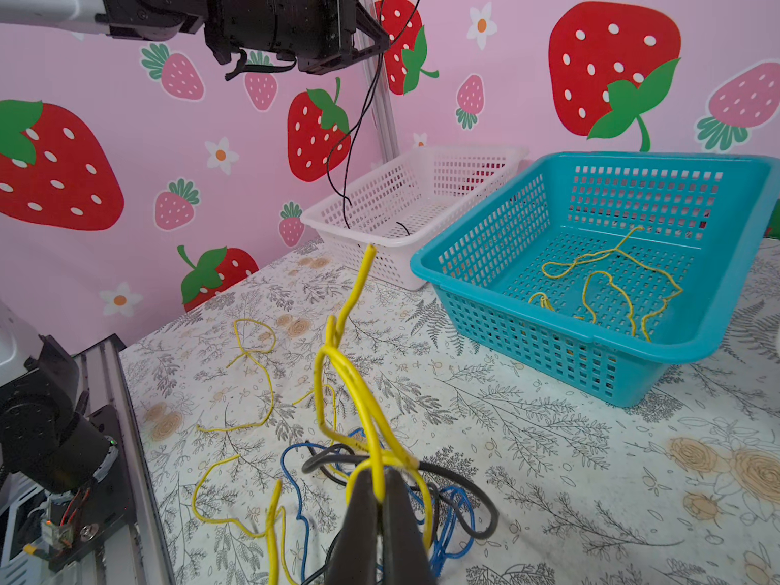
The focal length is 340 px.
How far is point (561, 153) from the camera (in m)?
0.525
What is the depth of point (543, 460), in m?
0.291
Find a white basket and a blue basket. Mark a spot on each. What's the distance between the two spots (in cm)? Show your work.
White basket: pixel (422, 189), depth ≈ 76.0 cm
Blue basket: pixel (699, 202), depth ≈ 42.6 cm
Gap across the image ≈ 32.6 cm
Depth gap = 76.0 - 42.6 = 33.4 cm
Distance = √(gap across the image² + depth gap²) = √(32.6² + 33.4²) = 46.7 cm
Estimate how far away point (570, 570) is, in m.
0.232
